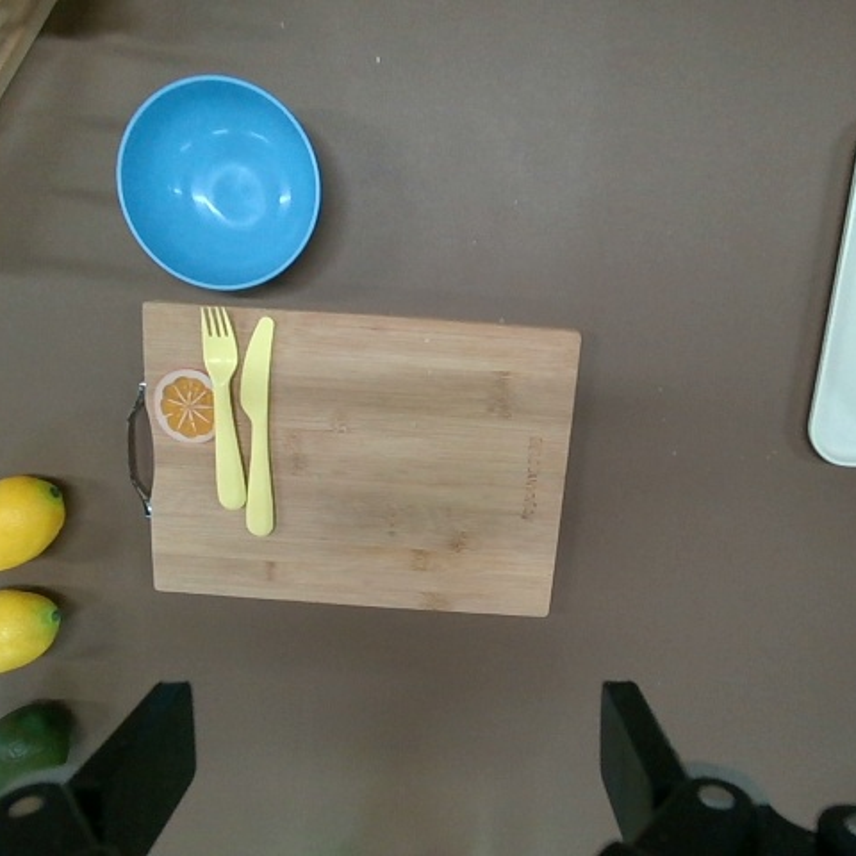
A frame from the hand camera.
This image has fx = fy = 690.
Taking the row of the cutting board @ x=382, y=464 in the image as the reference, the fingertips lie below it.
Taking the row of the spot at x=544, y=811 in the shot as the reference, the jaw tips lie above it.
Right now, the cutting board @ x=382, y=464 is 38 cm from the gripper tips.
